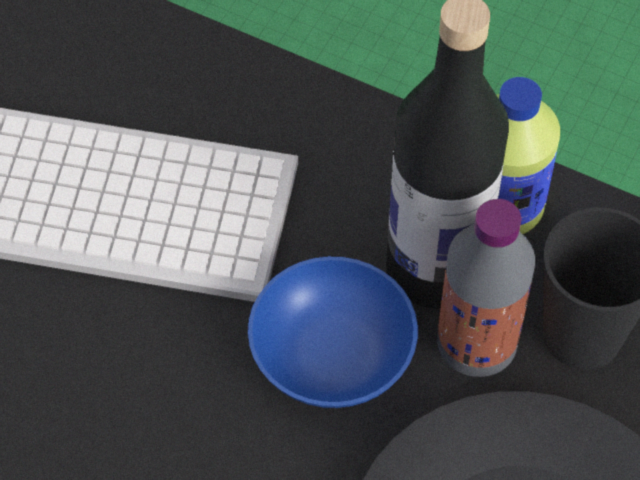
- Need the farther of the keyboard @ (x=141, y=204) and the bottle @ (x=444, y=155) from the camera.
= keyboard
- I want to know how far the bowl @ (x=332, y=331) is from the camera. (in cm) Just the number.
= 124
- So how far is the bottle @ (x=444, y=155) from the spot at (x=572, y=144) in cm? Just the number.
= 112
